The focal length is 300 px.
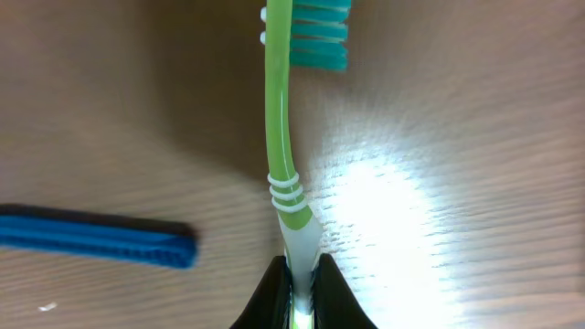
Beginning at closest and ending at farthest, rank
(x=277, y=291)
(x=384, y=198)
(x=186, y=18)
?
1. (x=277, y=291)
2. (x=186, y=18)
3. (x=384, y=198)

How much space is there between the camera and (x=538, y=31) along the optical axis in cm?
9.4

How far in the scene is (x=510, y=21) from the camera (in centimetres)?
9.3

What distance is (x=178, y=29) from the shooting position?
0.10 metres

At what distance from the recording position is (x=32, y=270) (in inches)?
5.66

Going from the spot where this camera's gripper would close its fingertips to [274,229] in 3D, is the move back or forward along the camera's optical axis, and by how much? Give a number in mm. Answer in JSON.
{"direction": "forward", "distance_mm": 33}

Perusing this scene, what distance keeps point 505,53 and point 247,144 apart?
0.307ft

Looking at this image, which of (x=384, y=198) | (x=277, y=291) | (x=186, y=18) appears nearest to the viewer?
(x=277, y=291)

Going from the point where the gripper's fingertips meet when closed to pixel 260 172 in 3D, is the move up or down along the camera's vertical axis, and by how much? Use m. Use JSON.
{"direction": "up", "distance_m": 0.031}

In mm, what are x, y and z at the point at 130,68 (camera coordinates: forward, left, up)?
(103, 57, 34)

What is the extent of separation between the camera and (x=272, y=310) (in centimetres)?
6.1

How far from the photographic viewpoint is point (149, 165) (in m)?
0.12

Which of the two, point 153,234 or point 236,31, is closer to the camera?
point 236,31

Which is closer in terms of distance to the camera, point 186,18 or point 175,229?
point 186,18

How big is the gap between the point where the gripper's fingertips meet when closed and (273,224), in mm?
34

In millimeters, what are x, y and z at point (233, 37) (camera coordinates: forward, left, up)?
(97, 20, 42)

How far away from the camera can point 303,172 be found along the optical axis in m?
0.12

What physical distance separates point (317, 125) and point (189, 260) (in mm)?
78

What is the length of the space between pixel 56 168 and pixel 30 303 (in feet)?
0.29

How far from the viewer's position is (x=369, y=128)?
0.11m

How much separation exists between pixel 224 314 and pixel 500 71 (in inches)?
6.31

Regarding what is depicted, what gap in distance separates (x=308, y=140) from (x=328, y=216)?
3.5cm

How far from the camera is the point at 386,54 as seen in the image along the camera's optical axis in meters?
0.10

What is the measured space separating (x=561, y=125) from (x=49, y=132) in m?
0.19

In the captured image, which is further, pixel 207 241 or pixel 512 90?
pixel 207 241

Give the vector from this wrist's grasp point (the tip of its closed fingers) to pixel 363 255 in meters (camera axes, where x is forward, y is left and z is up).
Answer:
(0.037, -0.032, -0.007)

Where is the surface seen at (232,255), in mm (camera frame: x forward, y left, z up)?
(135, 28, -41)
